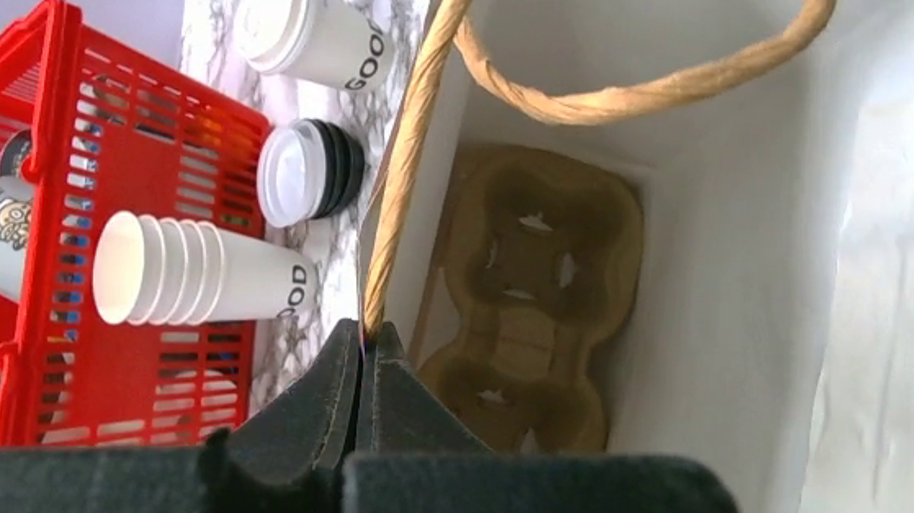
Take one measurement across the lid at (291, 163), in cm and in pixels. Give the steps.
Physical span ≈ 8.9 cm
Endpoints: (291, 128), (291, 224)
Apparent span = 224 − 128 = 96 px
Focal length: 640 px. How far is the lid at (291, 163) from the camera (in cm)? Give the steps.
Distance = focal length × physical span / apparent span = 640 × 8.9 / 96 = 59.3 cm
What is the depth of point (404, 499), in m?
0.03
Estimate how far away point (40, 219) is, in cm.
49.3
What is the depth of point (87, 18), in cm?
82.2
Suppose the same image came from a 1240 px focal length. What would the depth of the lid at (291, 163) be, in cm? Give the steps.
Distance = focal length × physical span / apparent span = 1240 × 8.9 / 96 = 115.0 cm
